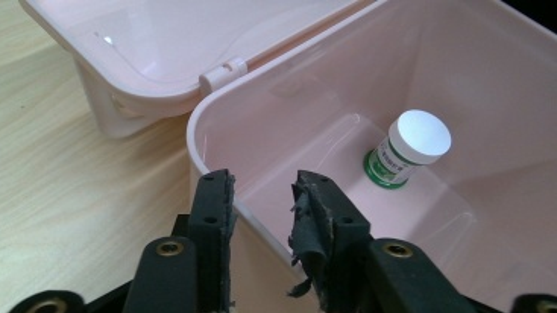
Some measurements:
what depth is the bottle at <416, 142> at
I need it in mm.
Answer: Close to 229 millimeters.
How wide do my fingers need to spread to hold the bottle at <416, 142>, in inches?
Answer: Just about 1.3 inches.
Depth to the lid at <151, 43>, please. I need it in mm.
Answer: The depth is 188 millimeters.
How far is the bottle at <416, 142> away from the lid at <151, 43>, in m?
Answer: roughly 0.187 meters
